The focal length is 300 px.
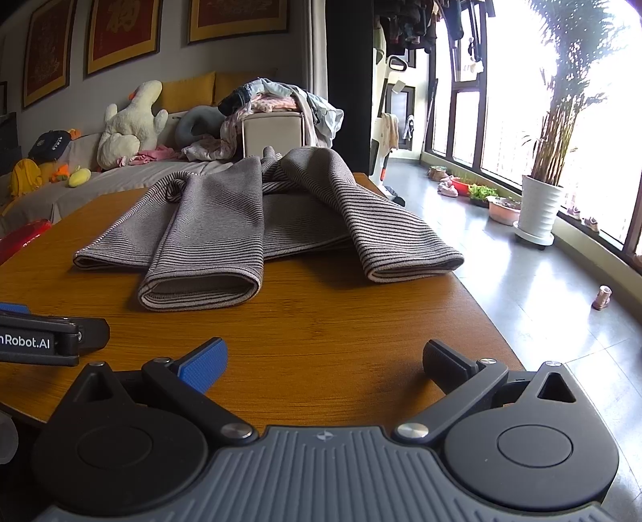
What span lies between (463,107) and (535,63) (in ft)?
4.607

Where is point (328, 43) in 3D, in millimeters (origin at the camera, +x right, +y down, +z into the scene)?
(22, -1215, 1259)

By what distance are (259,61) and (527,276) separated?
79.54 inches

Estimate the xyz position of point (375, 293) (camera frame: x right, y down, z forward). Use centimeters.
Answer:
(3.6, 1.6, 21.2)

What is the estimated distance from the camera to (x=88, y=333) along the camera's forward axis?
0.427ft

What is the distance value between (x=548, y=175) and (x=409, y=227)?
181.4 centimetres

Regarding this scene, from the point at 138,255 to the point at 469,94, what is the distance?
3.592 meters

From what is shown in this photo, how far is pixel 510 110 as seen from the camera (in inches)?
79.73

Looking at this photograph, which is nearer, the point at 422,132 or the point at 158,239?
the point at 158,239

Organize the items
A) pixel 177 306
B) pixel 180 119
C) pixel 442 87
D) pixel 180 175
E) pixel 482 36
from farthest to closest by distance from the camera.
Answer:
pixel 442 87
pixel 482 36
pixel 180 119
pixel 180 175
pixel 177 306

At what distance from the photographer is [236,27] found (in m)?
1.410

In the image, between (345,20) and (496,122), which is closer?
(345,20)

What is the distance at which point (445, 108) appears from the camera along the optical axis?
3246mm

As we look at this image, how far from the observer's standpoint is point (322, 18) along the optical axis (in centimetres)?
114.6

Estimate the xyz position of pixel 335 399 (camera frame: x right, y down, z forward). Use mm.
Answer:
(5, 61, 135)

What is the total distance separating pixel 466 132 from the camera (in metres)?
2.899

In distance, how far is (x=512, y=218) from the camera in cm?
186.3

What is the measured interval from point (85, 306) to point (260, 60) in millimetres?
1961

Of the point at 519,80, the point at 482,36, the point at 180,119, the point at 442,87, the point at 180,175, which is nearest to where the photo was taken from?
the point at 180,175

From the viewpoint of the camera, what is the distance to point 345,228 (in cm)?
27.2

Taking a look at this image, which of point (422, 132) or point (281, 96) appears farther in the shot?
point (422, 132)

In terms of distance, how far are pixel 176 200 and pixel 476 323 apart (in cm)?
40.3

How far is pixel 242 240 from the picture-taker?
0.249 metres
